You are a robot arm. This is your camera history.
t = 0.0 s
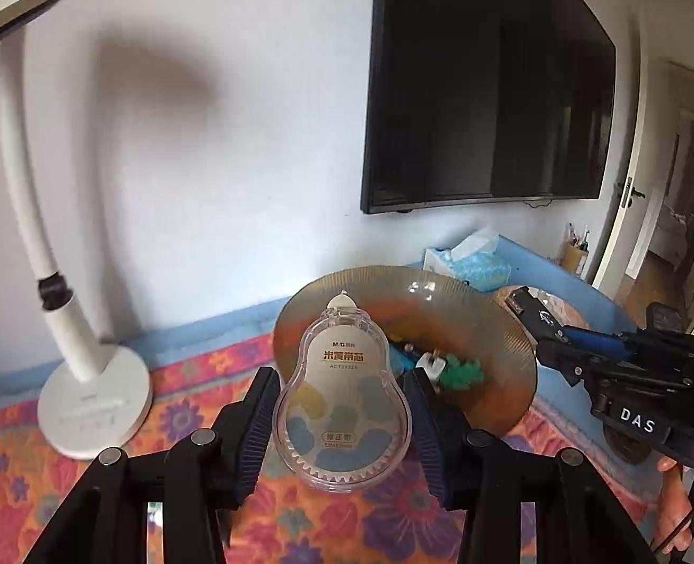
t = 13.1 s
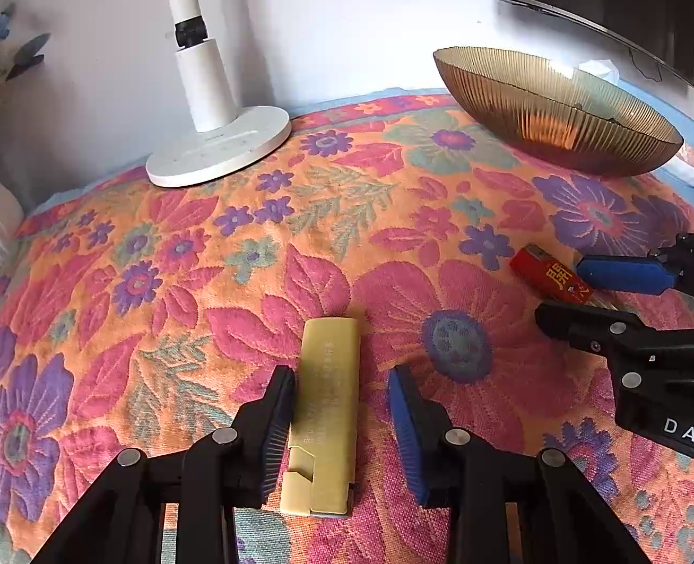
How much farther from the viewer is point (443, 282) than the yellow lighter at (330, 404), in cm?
4.7
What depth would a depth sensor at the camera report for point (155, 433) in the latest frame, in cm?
11.3
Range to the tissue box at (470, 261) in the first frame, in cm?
51.8
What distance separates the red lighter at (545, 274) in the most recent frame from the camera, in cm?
14.2
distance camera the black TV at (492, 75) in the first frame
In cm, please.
36.3
